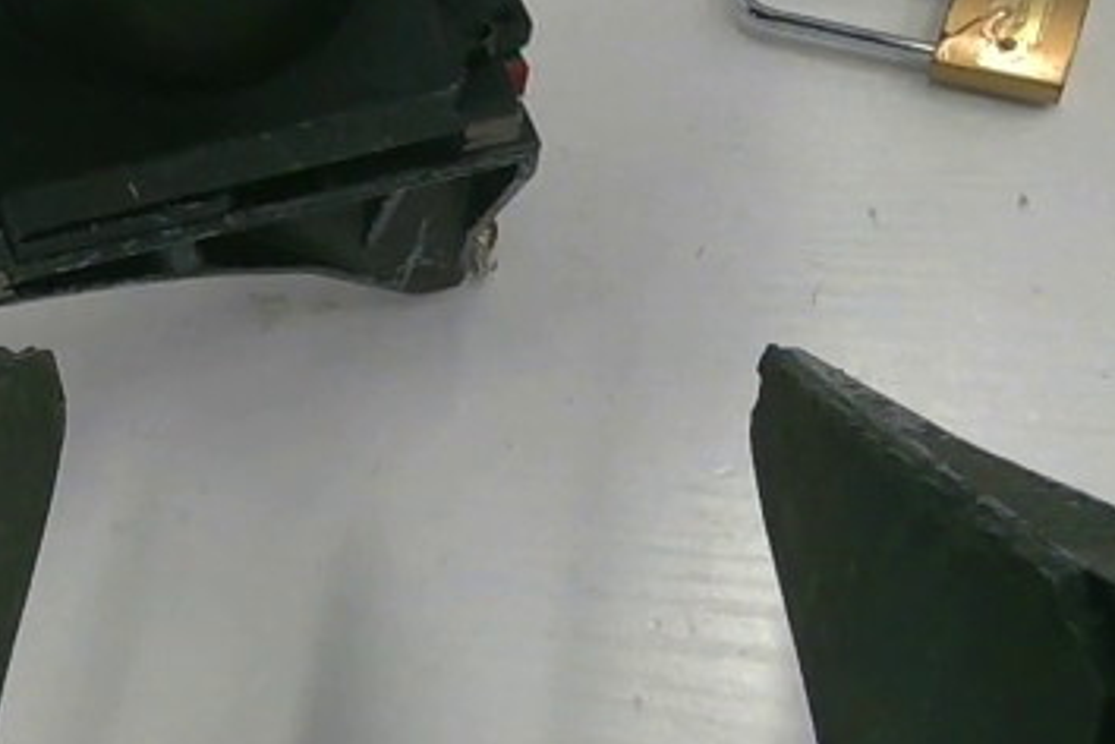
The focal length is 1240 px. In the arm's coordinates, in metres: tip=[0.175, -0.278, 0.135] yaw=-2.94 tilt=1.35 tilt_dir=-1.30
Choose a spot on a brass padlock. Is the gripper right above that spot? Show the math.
Brass padlock: pixel (1015, 14)
Where the gripper would land: (576, 565)
Gap right in the picture: about 0.101 m
Gap up in the picture: about 0.105 m
Picture right, in the arm's axes = (cos(yaw), sin(yaw)) = (cos(-2.94), sin(-2.94)) = (-0.980, -0.200)
Picture up, in the arm's axes = (-sin(yaw), cos(yaw)) = (0.200, -0.980)
Move = gap right * picture right + gap up * picture up = 0.101 * (-0.980, -0.200) + 0.105 * (0.200, -0.980) = (-0.078, -0.123) m
Target = tip + move = (0.175, -0.278) + (-0.078, -0.123) = (0.097, -0.401) m
Length of the move = sqrt((-0.078)^2 + (-0.123)^2) = 0.146 m
Lined up (within 0.02 m)? 0.146 >= 0.02, so no
